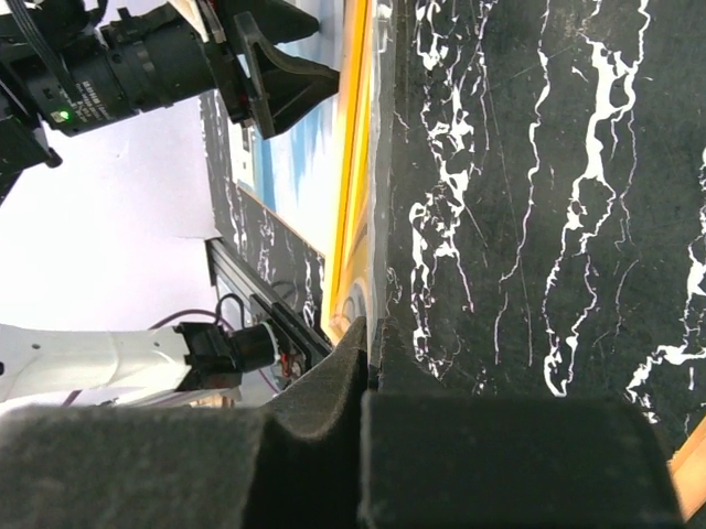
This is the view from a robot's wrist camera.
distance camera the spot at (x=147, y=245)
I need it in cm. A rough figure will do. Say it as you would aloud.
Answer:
eighty-eight centimetres
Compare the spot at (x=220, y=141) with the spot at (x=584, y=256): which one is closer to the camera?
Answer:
the spot at (x=584, y=256)
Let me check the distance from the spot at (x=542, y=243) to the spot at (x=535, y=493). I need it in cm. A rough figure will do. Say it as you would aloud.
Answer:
twenty-five centimetres
